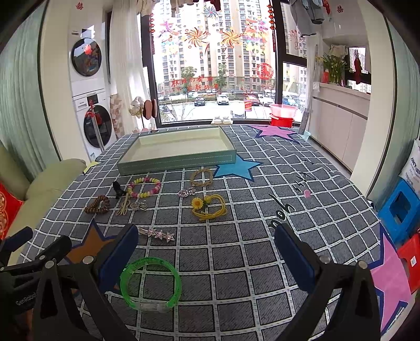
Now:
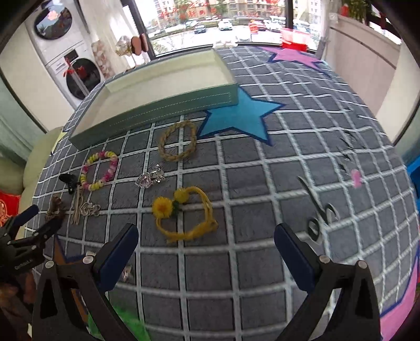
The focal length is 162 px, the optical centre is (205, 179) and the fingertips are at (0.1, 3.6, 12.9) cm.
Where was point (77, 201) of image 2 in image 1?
[125, 202]
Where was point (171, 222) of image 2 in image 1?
[201, 211]
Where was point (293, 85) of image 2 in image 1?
[269, 151]
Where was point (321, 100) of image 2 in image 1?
[287, 158]
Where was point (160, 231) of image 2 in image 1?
[195, 215]
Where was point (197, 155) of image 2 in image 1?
[213, 185]
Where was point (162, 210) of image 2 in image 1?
[197, 204]
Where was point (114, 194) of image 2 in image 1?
[160, 200]
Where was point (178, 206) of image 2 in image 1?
[205, 204]
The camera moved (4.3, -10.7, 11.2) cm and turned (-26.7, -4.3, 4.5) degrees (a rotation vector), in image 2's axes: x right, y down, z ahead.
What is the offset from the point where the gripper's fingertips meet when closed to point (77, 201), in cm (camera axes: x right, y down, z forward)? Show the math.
In image 1: (125, 202)
Lens distortion: large, but it has little effect on this depth
Without the rotation = (125, 202) rotated by (26.7, 4.3, -4.5) degrees = (136, 131)
Disparity in y = 131 - 201 = -70 px
Pixels from centre = 131 - 179 = -48 px
Depth = (focal length * move down - pixels from centre * move ahead) / disparity = (162 * (-10.7) - (-48) * 11.2) / (-70) = (-1733.4 - (-537.6)) / (-70) = -1195.8 / (-70) = 17.1 cm
Right of the camera ~ -17.8 cm
Down from the camera ~ 3.0 cm
From the fingertips = (right, down, depth) - fingertips = (-17.8, 3.0, 17.1) - (0.1, 3.6, 12.9) = (-17.9, -0.6, 4.2) cm
Would the fingertips close on that exact spot? no
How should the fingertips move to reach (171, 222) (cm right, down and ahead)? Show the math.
In image 1: (201, 211)
Lens distortion: small
Without the rotation = (201, 211) rotated by (26.7, 4.3, -4.5) degrees = (213, 134)
Disparity in y = 134 - 222 = -88 px
Pixels from centre = 134 - 179 = -45 px
Depth = (focal length * move down - pixels from centre * move ahead) / disparity = (162 * (-10.7) - (-45) * 11.2) / (-88) = (-1733.4 - (-504)) / (-88) = -1229.4 / (-88) = 14.0 cm
Right of the camera ~ -3.1 cm
Down from the camera ~ 3.9 cm
From the fingertips = (right, down, depth) - fingertips = (-3.1, 3.9, 14.0) - (0.1, 3.6, 12.9) = (-3.2, 0.3, 1.1) cm
Would the fingertips close on that exact spot? maybe
